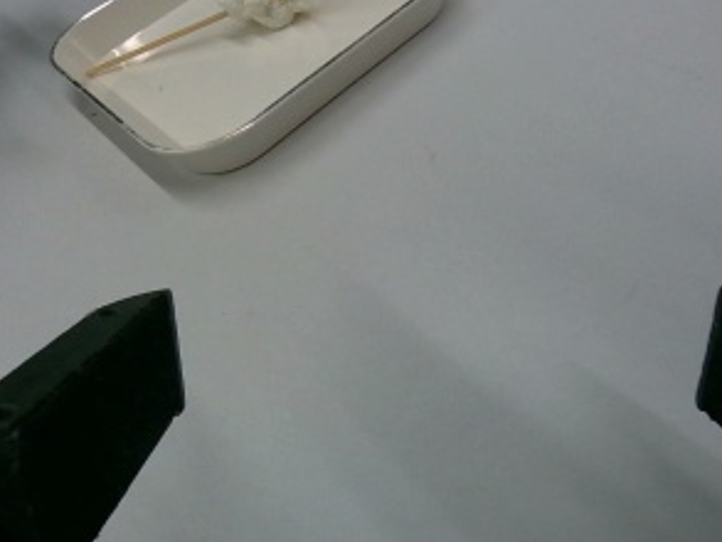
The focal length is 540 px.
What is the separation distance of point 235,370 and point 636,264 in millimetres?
111

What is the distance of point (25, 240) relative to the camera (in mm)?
207

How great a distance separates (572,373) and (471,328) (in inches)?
1.06

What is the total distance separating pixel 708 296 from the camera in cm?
12.5

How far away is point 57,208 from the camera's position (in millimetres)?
214

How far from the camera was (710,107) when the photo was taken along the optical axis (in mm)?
159

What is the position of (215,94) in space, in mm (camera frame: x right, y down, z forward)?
(-61, -74, 227)

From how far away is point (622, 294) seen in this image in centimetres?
13.2

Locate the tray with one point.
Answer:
(336, 89)

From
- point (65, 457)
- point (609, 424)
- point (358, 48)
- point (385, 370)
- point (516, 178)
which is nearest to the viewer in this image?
point (65, 457)

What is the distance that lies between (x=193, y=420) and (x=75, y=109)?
18.3cm

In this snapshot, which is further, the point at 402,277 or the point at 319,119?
the point at 319,119

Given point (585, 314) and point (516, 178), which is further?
point (516, 178)

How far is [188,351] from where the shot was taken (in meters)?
0.157

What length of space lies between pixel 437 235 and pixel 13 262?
15.6cm

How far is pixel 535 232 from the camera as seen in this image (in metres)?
0.149

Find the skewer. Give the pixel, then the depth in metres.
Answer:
(156, 40), 0.270 metres

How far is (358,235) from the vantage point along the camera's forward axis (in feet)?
0.544

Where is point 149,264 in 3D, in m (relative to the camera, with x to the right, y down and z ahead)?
(-0.070, -0.002, 0.182)
